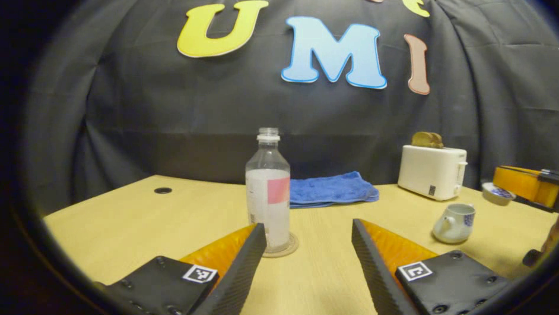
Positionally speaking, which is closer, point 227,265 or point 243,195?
point 227,265

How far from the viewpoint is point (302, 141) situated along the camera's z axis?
23.95 inches

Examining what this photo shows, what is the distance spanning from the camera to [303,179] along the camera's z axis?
0.641m

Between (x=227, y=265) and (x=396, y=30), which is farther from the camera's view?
(x=396, y=30)

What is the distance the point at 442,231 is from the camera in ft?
0.697

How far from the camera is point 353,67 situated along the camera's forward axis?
553 millimetres

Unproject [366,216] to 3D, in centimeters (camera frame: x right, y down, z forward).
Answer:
(20.4, 16.6, 40.5)

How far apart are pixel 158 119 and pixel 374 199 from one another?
79.8 centimetres

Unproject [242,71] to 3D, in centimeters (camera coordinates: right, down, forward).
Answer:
(-13.3, -32.2, 56.5)

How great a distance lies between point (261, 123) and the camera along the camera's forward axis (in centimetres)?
59.8

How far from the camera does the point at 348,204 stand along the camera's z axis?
1.602 feet

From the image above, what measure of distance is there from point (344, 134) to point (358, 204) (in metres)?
0.269

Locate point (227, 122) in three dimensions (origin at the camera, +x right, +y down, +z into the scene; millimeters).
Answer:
(-173, -128, 598)

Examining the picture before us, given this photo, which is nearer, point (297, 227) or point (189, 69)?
point (297, 227)

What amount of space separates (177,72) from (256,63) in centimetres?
30.4

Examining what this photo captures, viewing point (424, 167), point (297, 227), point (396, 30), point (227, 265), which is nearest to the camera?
point (227, 265)

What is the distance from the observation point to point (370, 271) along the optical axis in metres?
0.079

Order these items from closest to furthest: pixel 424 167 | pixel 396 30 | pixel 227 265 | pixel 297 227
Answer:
1. pixel 227 265
2. pixel 297 227
3. pixel 424 167
4. pixel 396 30

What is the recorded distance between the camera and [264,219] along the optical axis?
0.252 m

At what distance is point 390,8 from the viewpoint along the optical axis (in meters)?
0.504

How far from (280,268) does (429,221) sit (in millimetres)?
345

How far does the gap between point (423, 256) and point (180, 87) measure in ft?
2.465

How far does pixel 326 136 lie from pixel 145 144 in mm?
697
